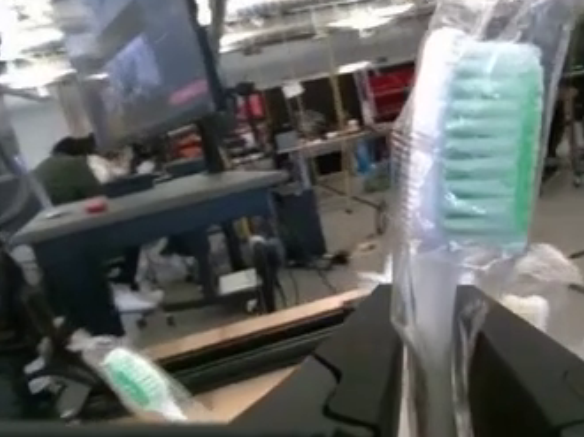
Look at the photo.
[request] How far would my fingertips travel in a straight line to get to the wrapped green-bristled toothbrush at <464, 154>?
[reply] about 3.1 cm
